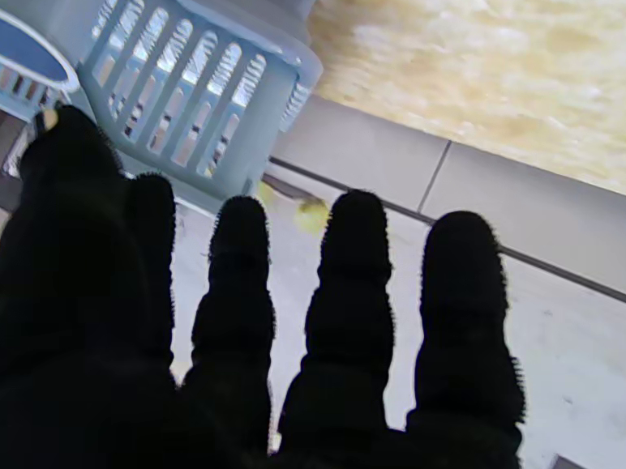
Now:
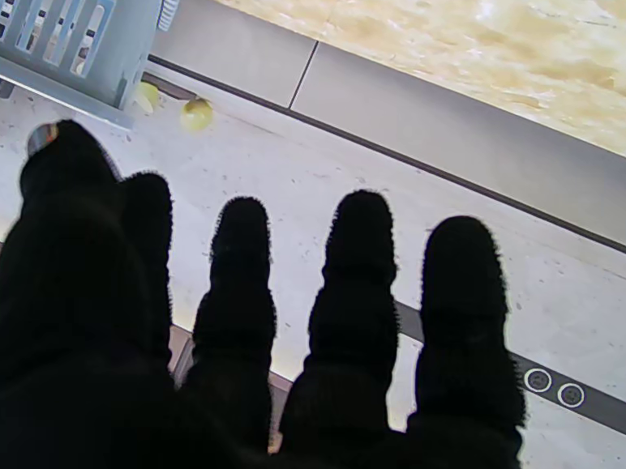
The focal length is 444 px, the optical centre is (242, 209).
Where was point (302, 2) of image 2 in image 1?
[437, 102]
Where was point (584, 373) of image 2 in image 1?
out of view
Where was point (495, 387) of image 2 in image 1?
on the gripper
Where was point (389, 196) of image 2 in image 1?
[546, 321]
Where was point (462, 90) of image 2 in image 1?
out of view
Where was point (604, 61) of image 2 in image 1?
out of view
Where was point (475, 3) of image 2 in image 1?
out of view
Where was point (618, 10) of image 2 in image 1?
out of view
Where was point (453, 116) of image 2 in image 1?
out of view
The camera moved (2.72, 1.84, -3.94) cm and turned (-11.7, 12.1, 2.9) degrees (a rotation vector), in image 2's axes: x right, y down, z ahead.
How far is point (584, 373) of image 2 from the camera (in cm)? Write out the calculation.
In image 1: out of view, so can't triangulate
Estimated depth ≈ 55.2 cm
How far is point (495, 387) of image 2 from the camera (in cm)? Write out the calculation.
In image 1: it moves with the camera, so can't triangulate
Estimated depth ≈ 10.1 cm
